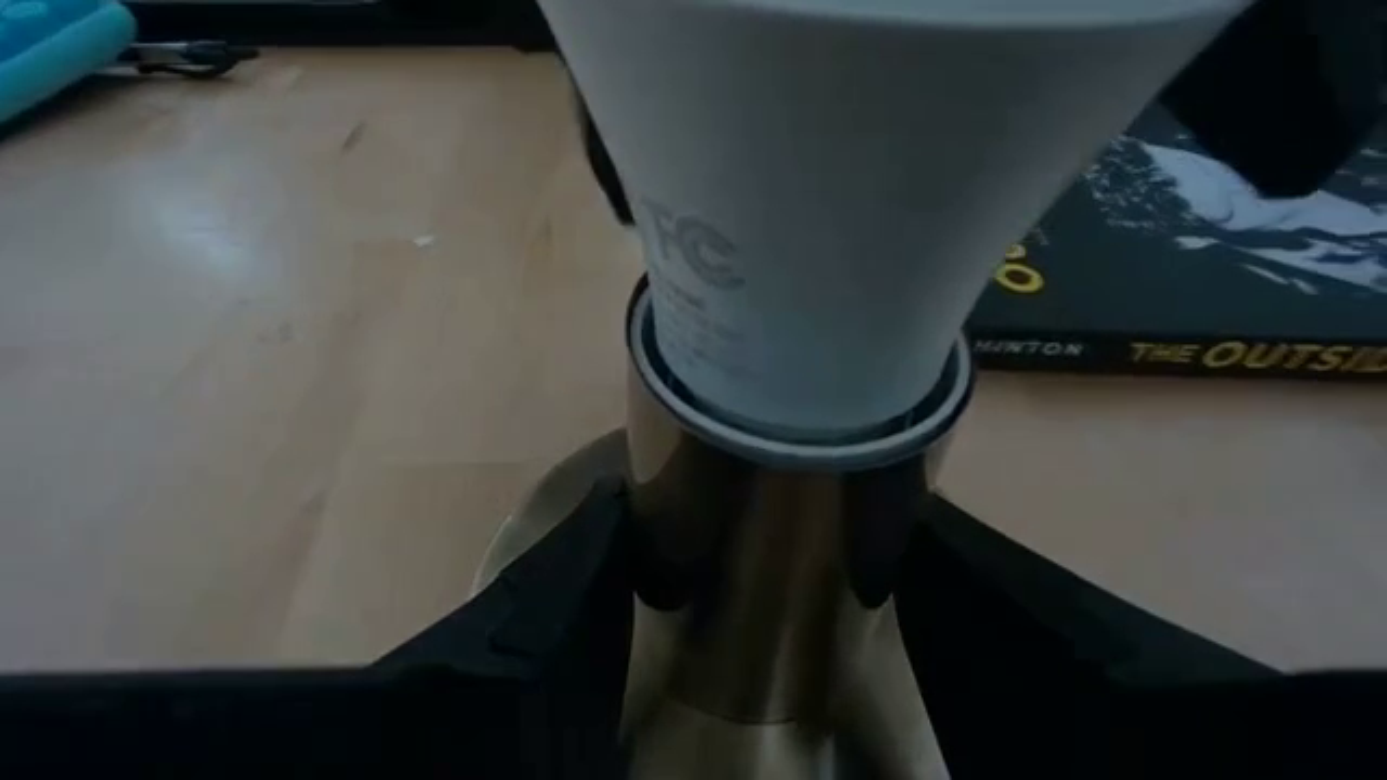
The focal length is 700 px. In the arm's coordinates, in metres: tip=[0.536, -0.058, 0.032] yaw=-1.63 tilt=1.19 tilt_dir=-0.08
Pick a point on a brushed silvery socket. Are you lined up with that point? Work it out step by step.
Brushed silvery socket: at (757, 586)
Spot straight below the gripper: (745, 627)
Offset right in the picture ≈ -0.004 m
Offset up in the picture ≈ -0.022 m (measured parallel to the ground, though from here the point appears above the landing spot)
Picture right, in the arm's axes = (cos(yaw), sin(yaw)) = (cos(-1.63), sin(-1.63)) = (-0.059, -0.998)
Picture up, in the arm's axes = (-sin(yaw), cos(yaw)) = (0.998, -0.059)
Move = offset right × picture right + offset up × picture up = -0.004 × (-0.059, -0.998) + (-0.022) × (0.998, -0.059) = (-0.022, 0.005) m
Goal = tip + move = (0.536, -0.058) + (-0.022, 0.005) = (0.514, -0.053) m
Distance to move = √((-0.022)² + 0.005²) = 0.023 m
Lined up (within 0.02 m)? 0.023 ≥ 0.02, so no
